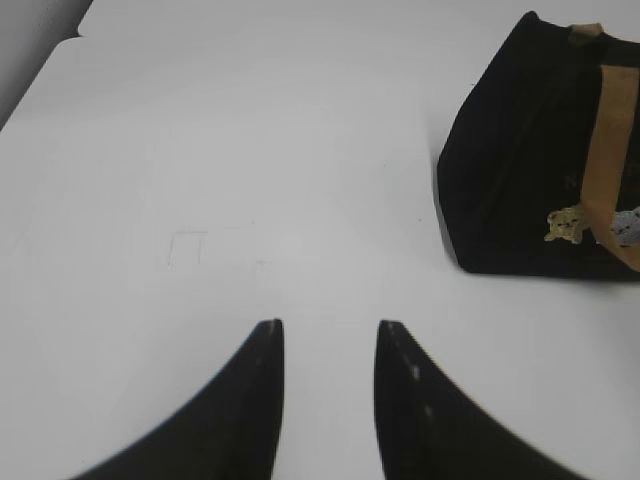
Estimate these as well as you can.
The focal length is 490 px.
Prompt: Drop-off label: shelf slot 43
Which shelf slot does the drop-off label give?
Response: The label gives shelf slot 43.

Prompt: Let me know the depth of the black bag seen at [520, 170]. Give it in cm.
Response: ~35.8 centimeters

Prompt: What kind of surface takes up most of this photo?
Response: A plain white flat surface

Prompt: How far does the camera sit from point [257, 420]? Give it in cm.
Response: ~8.1 centimeters

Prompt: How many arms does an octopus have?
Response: An octopus has eight arms.

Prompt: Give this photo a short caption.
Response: Black object with a tan band

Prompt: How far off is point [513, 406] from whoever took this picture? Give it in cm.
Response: ~35.6 centimeters

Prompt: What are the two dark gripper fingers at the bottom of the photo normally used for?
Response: They are used for grasping and holding objects.

